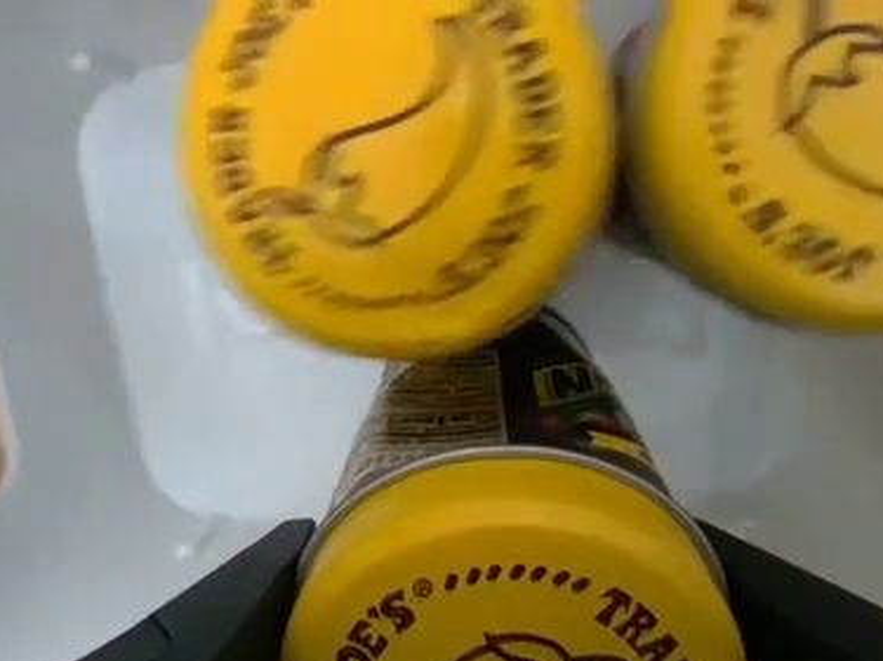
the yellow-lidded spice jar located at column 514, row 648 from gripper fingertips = 3.7 centimeters
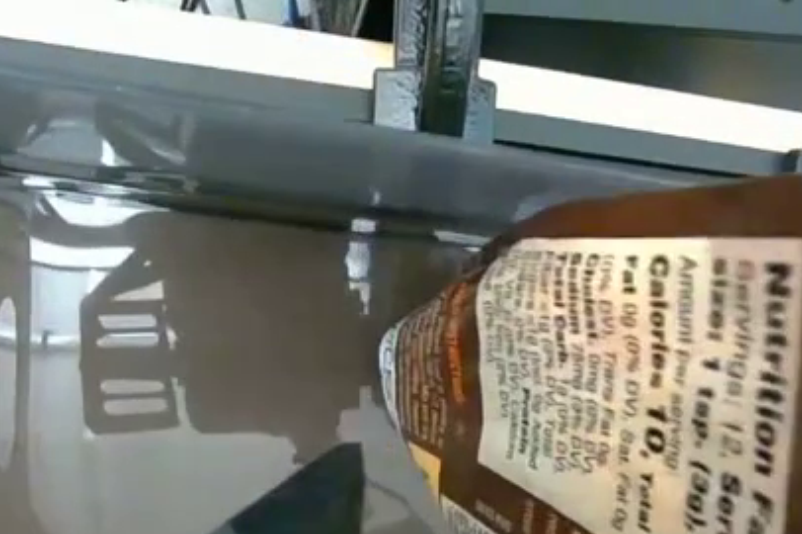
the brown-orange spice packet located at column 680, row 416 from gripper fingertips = 5.6 centimeters
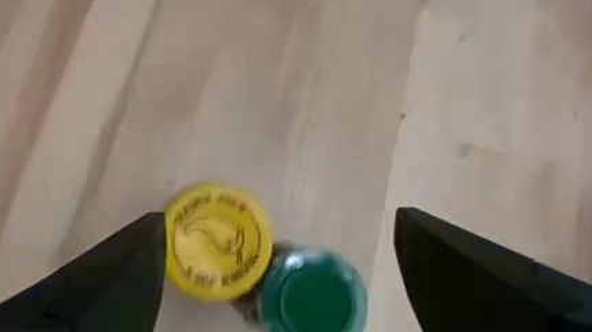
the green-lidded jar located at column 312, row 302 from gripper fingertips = 8.8 centimeters
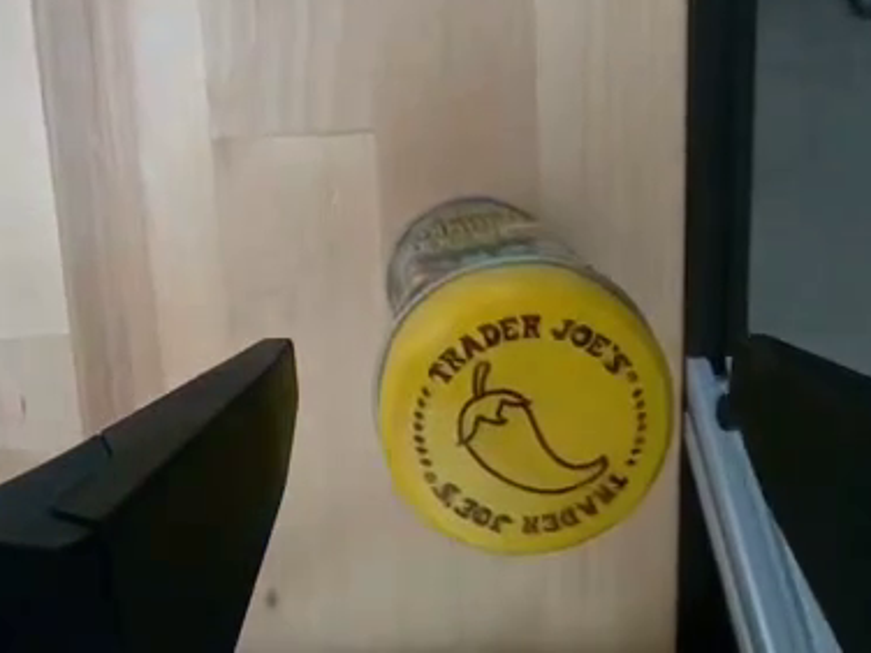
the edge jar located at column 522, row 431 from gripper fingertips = 1.4 centimeters
